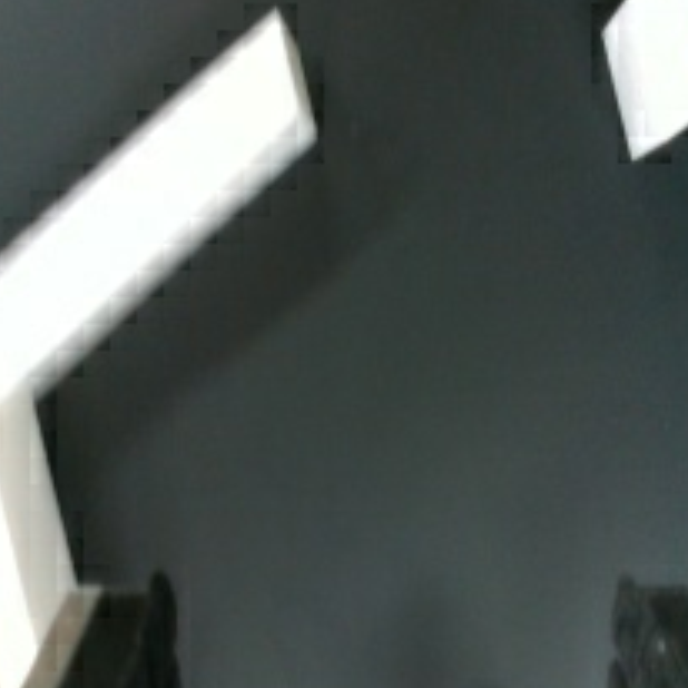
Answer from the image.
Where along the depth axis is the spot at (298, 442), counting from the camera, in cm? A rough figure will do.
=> 23
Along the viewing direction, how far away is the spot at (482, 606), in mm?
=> 220
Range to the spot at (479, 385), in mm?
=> 217
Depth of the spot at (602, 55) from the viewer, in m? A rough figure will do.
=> 0.20
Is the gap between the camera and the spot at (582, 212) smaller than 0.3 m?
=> yes
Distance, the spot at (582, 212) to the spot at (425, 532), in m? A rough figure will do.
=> 0.10
